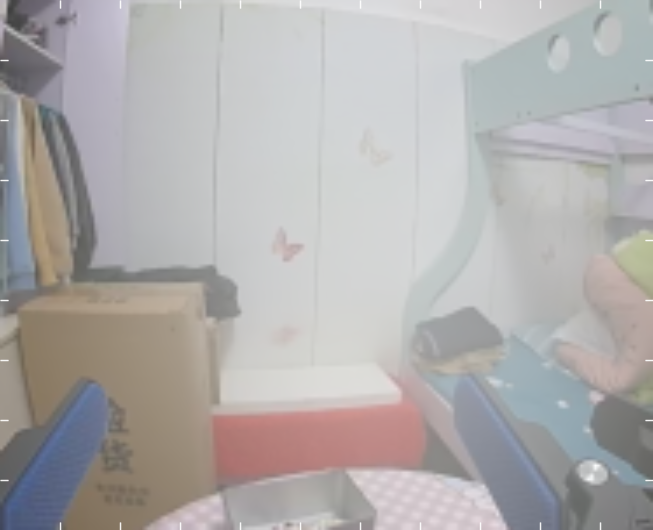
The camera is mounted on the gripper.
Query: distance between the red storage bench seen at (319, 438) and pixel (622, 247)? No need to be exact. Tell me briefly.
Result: Somewhere around 4 feet.
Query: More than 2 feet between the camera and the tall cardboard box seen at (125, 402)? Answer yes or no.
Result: yes
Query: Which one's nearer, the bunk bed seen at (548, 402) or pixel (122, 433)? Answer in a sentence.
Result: Pixel (122, 433) sits closer.
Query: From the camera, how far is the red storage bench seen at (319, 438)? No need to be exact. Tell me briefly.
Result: Approximately 5 feet.
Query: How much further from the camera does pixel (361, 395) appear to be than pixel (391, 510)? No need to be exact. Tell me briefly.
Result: Estimated 3 feet.
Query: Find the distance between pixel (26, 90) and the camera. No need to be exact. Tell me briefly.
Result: 4 feet from the camera.
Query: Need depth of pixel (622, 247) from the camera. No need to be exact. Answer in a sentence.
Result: It's about 5 feet away.
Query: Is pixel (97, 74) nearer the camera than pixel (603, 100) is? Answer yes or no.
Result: no
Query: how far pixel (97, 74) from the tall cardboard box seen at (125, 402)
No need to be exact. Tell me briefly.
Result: Roughly 4 feet.
